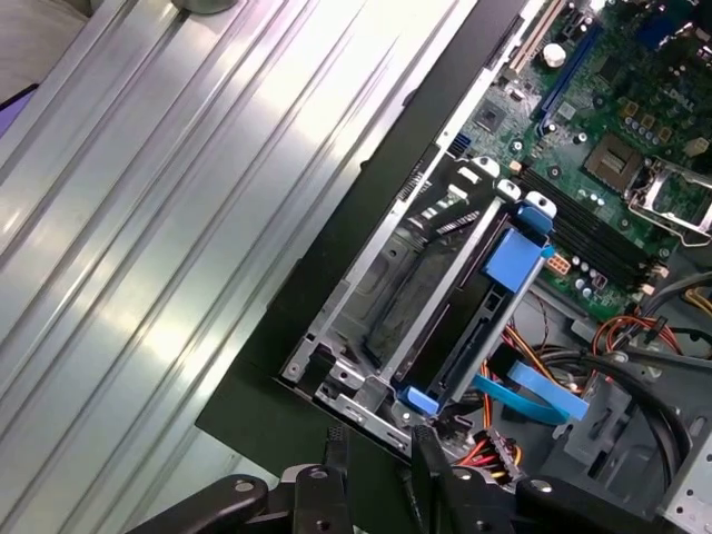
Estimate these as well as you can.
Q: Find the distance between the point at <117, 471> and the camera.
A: 34.8 cm
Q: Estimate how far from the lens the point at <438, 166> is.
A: 23.3 cm
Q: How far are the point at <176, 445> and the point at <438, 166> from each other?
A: 29.7 cm
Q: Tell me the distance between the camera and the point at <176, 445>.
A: 35.2 cm
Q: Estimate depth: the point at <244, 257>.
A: 36.2 cm
